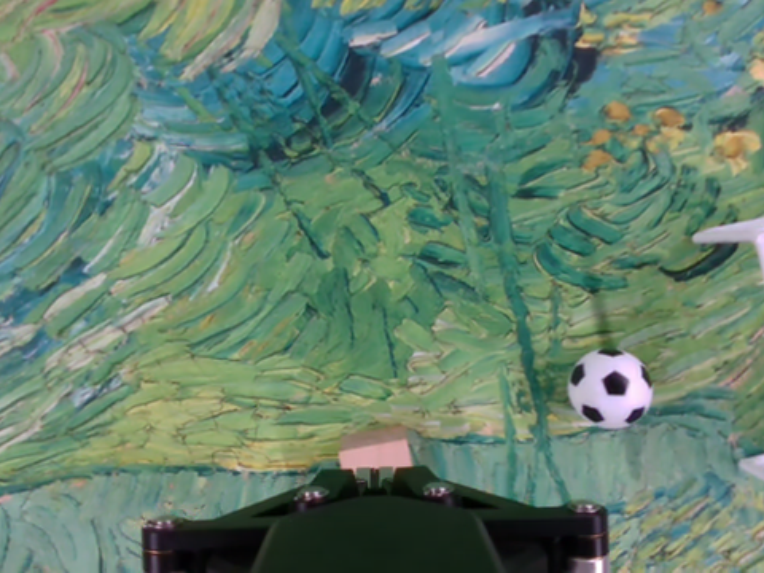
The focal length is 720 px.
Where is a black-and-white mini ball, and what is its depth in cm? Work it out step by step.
Pixel: (608, 381)
Opposite edges: (569, 389), (651, 389)
Span in the image = 651 − 569 = 82 px
Real span ≈ 3.4 cm
Depth = focal length × real span / span in the image = 720 × 3.4 / 82 = 29.9 cm
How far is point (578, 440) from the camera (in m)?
0.34
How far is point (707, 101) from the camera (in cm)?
33.9
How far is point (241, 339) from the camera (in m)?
0.34
